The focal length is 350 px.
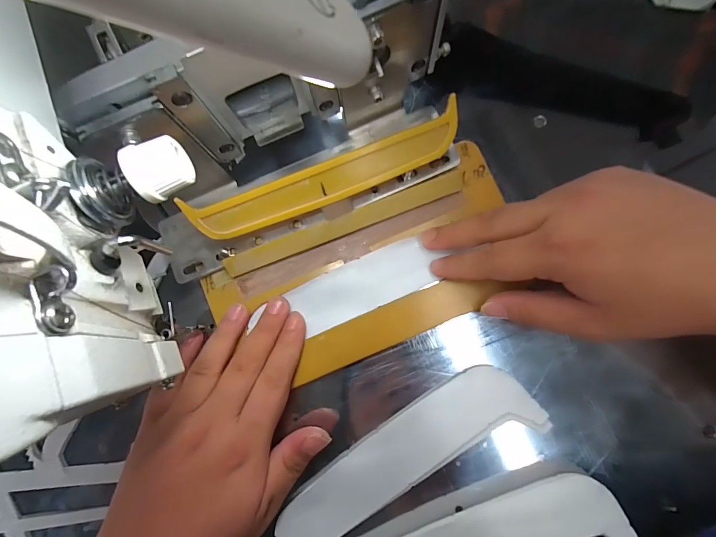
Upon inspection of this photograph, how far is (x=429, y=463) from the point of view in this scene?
0.233 metres

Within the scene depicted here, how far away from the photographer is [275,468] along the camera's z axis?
21.8cm

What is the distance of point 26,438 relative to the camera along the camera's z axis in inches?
2.89

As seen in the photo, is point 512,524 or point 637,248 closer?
point 637,248

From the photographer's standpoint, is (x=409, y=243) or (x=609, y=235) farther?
(x=409, y=243)

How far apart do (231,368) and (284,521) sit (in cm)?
10.8

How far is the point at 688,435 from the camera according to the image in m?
0.238

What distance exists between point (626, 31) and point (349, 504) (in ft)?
1.226

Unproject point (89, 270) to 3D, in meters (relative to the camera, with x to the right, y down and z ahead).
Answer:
(-0.092, 0.001, 0.120)

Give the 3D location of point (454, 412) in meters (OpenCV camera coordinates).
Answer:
(0.066, 0.099, 0.240)

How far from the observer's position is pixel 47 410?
8.0 centimetres

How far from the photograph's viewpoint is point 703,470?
0.236 metres

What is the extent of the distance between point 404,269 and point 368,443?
12.2cm

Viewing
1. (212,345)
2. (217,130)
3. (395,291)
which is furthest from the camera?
(395,291)

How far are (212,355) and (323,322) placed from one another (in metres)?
0.075

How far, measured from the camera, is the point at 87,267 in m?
0.120

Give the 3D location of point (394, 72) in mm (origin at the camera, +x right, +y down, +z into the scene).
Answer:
(22, -122, 217)

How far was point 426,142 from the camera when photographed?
0.230 meters

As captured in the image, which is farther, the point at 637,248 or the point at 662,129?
the point at 662,129

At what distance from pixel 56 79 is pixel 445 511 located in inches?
12.93

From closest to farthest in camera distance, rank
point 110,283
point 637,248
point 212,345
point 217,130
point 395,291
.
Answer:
1. point 110,283
2. point 637,248
3. point 217,130
4. point 212,345
5. point 395,291

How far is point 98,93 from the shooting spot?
0.549 ft

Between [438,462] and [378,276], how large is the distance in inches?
5.20
